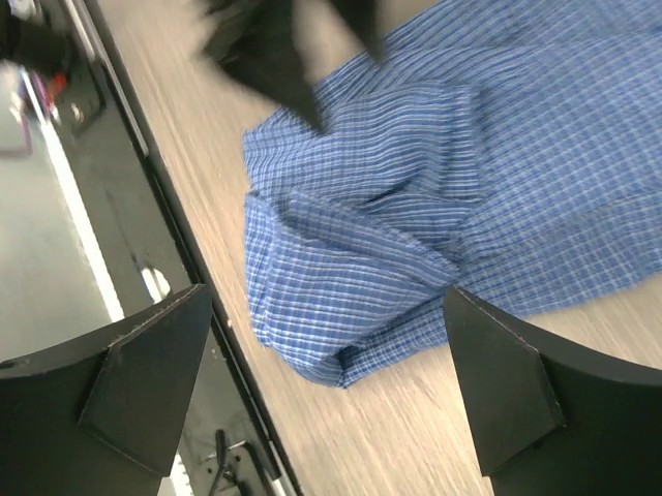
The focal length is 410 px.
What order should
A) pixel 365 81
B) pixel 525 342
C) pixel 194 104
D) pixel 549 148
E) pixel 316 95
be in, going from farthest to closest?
pixel 194 104, pixel 365 81, pixel 549 148, pixel 316 95, pixel 525 342

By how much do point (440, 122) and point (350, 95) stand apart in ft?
0.306

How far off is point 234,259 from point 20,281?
359 mm

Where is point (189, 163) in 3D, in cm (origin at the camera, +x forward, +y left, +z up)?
(42.3, 15.0, 8.8)

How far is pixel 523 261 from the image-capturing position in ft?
0.896

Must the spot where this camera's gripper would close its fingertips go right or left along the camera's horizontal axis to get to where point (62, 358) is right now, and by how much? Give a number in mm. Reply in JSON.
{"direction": "left", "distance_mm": 50}

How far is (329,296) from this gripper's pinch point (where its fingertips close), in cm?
8.9

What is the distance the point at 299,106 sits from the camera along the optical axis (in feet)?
0.782

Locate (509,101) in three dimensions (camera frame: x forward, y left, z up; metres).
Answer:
(0.273, -0.120, 0.099)

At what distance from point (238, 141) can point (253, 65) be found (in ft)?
0.603

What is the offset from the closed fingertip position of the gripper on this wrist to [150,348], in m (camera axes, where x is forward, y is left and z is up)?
(-0.048, 0.043, -0.008)

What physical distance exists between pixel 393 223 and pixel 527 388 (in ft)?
0.686

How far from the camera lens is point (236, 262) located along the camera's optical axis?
1.307ft

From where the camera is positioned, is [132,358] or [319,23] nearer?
[132,358]

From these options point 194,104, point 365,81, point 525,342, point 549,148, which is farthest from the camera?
point 194,104

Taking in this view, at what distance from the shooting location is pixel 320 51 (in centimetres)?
35.7

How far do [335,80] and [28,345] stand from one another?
1.726 feet

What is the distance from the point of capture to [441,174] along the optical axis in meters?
0.290

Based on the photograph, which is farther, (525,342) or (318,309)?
(318,309)

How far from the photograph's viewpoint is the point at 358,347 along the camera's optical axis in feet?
1.080

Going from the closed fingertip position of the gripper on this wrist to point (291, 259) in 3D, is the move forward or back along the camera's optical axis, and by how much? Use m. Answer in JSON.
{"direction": "forward", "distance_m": 0.083}

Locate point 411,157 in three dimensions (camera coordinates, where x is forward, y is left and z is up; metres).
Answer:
(0.287, -0.056, 0.064)

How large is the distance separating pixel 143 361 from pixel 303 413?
29.7cm

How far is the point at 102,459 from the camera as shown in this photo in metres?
0.082

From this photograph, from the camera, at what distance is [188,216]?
1.393ft

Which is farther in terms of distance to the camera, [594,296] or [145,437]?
[594,296]

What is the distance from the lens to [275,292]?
238 mm
